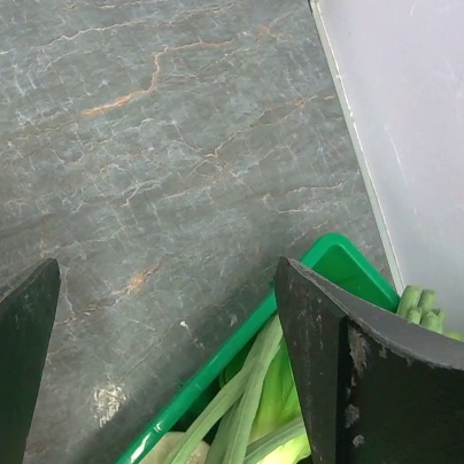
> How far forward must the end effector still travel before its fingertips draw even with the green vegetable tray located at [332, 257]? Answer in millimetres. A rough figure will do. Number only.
144
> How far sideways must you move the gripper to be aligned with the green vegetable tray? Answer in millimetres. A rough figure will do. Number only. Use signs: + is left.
-149
